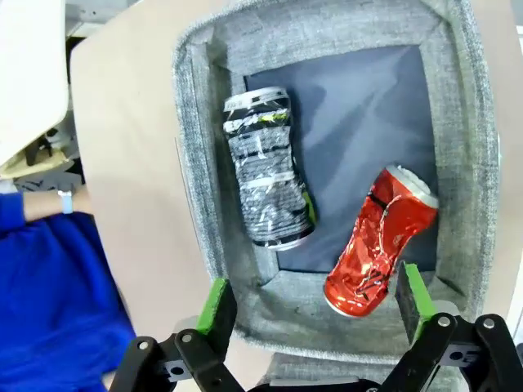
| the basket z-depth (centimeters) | 15.7 |
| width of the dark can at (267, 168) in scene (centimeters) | 5.2 |
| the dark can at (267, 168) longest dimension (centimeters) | 13.4 |
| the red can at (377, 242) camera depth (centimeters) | 21.6 |
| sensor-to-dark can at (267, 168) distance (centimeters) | 24.1 |
